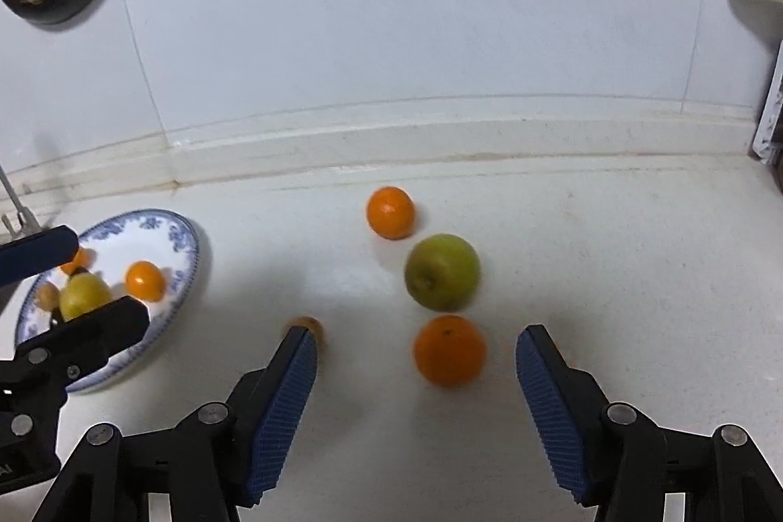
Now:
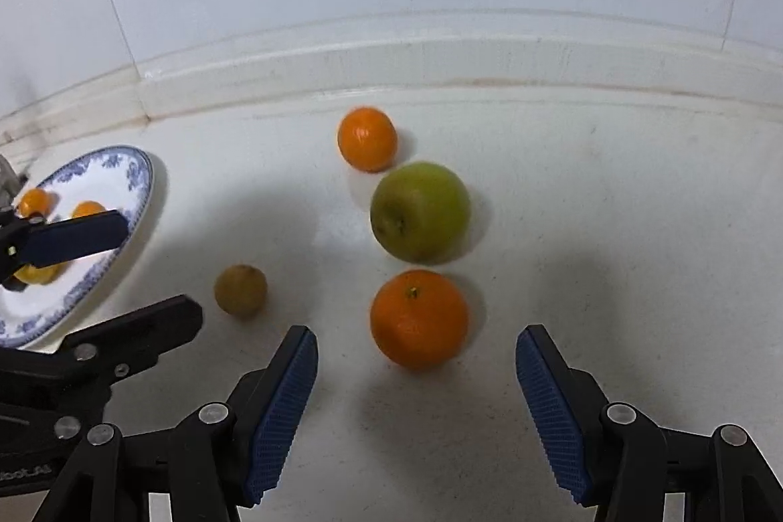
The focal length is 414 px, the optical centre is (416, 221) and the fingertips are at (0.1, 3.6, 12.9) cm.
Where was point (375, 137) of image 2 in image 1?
[398, 212]
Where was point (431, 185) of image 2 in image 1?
[453, 253]
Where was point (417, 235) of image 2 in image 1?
[444, 290]
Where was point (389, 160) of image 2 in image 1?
[409, 230]
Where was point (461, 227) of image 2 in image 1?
[475, 282]
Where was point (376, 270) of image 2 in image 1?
[408, 318]
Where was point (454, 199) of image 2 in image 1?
[470, 262]
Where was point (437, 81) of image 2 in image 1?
[439, 157]
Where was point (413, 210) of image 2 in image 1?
[440, 272]
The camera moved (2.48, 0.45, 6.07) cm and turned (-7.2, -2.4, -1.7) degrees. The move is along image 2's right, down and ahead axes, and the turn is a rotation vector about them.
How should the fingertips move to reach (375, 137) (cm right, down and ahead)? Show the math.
In image 1: (398, 212)
Lens distortion: small
Without the rotation = (398, 212) rotated by (7.2, 2.4, 1.7) degrees = (416, 159)
Shift in x = 416 - 375 = 41 px
Pixels from centre = 416 - 416 = 0 px
Depth = (focal length * move right - pixels from centre * move ahead) / shift = (414 * 2.48 - 0 * 6.07) / 41 = (1026.72 - 0) / 41 = 1026.72 / 41 = 25.0 cm
Right of the camera = (x - centre x) * depth / focal length = (375 - 416) * 25.0 / 414 = -2.5 cm
Down from the camera = (y - centre y) * depth / focal length = (137 - 221) * 25.0 / 414 = -5.1 cm
From the fingertips = (right, down, depth) - fingertips = (-2.5, -5.1, 25.0) - (0.1, 3.6, 12.9) = (-2.6, -8.7, 12.1) cm
Between the fingers? no
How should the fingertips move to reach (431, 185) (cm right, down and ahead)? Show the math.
In image 1: (453, 253)
Lens distortion: small
Without the rotation = (453, 253) rotated by (7.2, 2.4, 1.7) degrees = (470, 202)
Shift in x = 470 - 431 = 39 px
Pixels from centre = 470 - 416 = 54 px
Depth = (focal length * move right - pixels from centre * move ahead) / shift = (414 * 2.48 - 54 * 6.07) / 39 = (1026.72 - 327.78) / 39 = 698.94 / 39 = 17.9 cm
Right of the camera = (x - centre x) * depth / focal length = (431 - 416) * 17.9 / 414 = 0.6 cm
Down from the camera = (y - centre y) * depth / focal length = (185 - 221) * 17.9 / 414 = -1.6 cm
From the fingertips = (right, down, depth) - fingertips = (0.6, -1.6, 17.9) - (0.1, 3.6, 12.9) = (0.5, -5.2, 5.0) cm
Between the fingers? no
